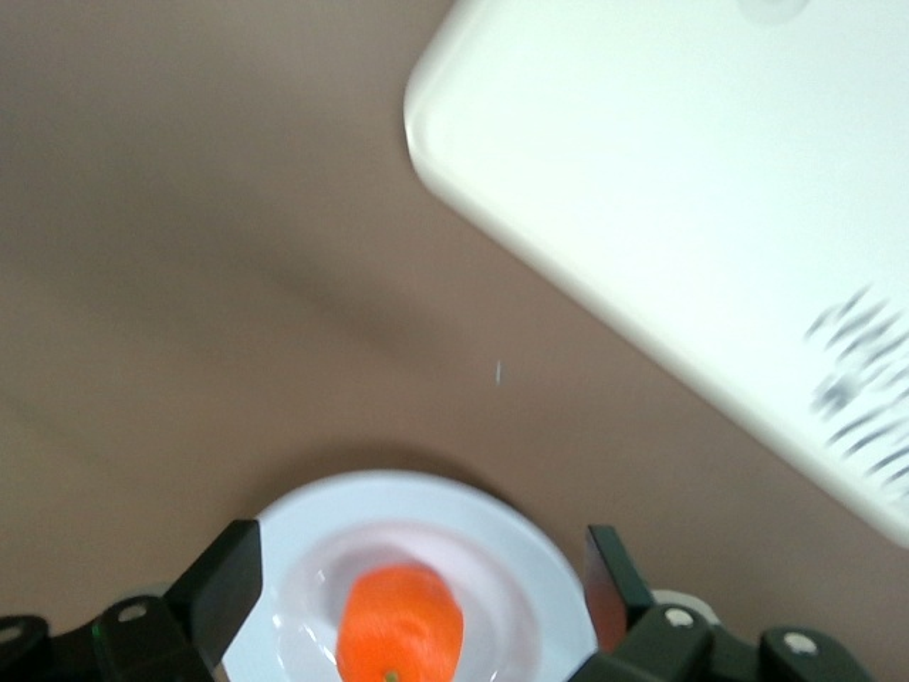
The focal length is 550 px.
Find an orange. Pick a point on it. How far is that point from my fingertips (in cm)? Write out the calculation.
Where the fingertips would meet: pixel (424, 555), depth ≈ 16.4 cm
Orange: pixel (399, 623), depth ≈ 28.5 cm
Ahead = object depth - fingertip depth = 28.5 - 16.4 = 12.1 cm
Right of the fingertips ≈ -2.0 cm
Down from the fingertips ≈ 8.1 cm
Straight-line distance = sqrt(ahead^2 + right^2 + down^2) = sqrt(12.1^2 + (-2.0)^2 + 8.1^2) = 14.7 cm
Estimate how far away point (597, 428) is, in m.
0.30
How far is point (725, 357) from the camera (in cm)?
28.3
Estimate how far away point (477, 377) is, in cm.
29.9
